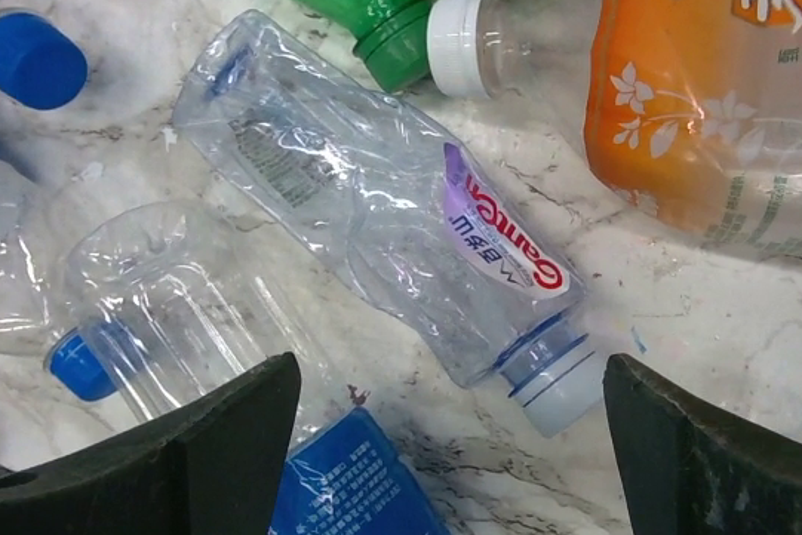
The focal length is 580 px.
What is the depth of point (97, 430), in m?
0.266
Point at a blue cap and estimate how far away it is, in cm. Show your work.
Pixel: (40, 67)
Endpoints: (40, 18), (40, 108)
Span in pixels = 108 − 18 = 90 px
Real span ≈ 3.2 cm
Distance from the camera = focal length × real span ÷ span in pixels = 580 × 3.2 ÷ 90 = 20.6 cm
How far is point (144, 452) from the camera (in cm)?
8.7
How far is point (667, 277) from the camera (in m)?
0.206
